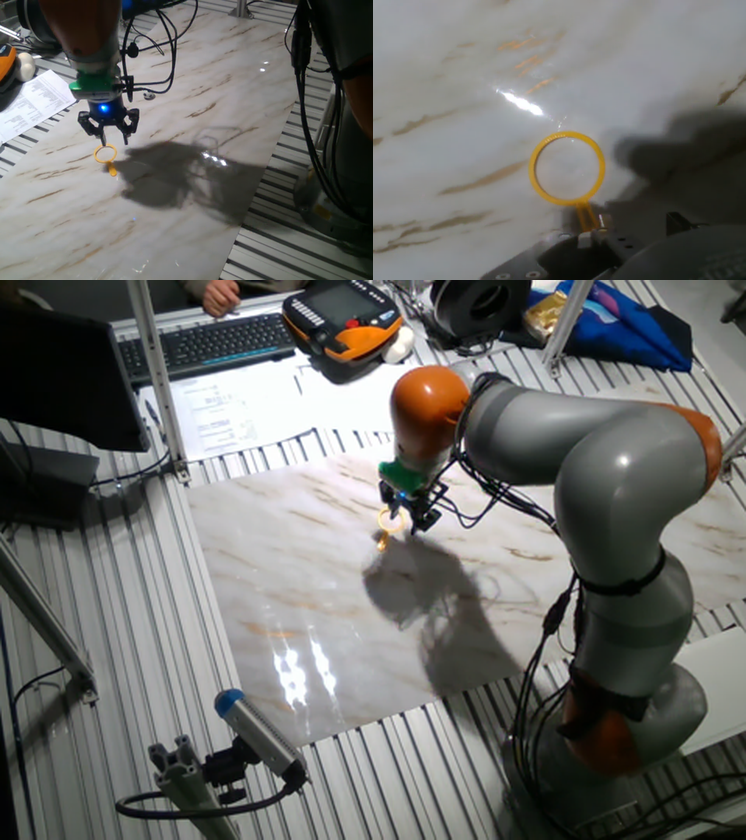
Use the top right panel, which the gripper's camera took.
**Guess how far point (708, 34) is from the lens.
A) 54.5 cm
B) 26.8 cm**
B

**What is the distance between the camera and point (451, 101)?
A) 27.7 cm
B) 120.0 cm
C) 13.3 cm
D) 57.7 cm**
A

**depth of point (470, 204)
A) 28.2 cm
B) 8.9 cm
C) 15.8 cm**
A

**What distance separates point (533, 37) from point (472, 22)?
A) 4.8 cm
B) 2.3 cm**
A

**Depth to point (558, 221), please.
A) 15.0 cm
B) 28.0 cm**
B

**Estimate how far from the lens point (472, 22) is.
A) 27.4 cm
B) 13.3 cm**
A

